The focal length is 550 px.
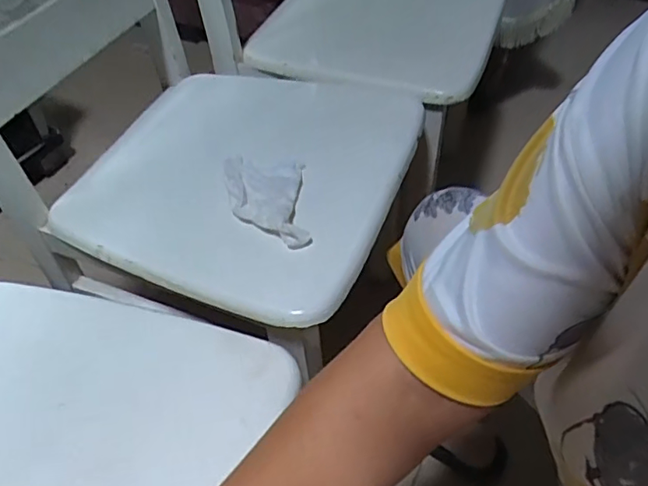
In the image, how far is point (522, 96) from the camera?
1382 millimetres

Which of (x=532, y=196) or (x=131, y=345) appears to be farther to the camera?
(x=131, y=345)

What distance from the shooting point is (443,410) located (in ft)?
1.088

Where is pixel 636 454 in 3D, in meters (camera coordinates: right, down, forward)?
(0.152, 0.103, 0.267)

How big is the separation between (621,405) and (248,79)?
29.66 inches

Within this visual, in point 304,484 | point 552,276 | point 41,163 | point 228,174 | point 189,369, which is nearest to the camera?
point 552,276

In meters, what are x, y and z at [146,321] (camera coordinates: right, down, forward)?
(-0.187, 0.083, 0.581)

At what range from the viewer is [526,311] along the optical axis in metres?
0.287

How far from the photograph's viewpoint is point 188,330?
1.872 feet

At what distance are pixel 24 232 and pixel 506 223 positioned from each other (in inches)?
25.65

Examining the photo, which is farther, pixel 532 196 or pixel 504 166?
pixel 504 166

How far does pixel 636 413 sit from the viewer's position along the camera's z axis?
27.3cm

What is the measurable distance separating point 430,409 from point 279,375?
214 mm

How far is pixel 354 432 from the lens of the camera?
0.323 m

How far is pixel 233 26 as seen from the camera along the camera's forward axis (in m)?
1.027

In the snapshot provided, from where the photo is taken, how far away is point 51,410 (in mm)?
511

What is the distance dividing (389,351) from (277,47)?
2.561 feet

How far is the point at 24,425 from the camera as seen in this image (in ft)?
1.631

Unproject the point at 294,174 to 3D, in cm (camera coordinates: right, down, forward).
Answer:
(-3.7, -8.5, 68.6)

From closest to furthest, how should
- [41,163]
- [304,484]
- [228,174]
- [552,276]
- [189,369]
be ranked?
[552,276] → [304,484] → [189,369] → [228,174] → [41,163]

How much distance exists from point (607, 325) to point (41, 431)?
0.471 metres

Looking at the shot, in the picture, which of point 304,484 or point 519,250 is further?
point 304,484

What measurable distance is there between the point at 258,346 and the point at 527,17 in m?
1.048
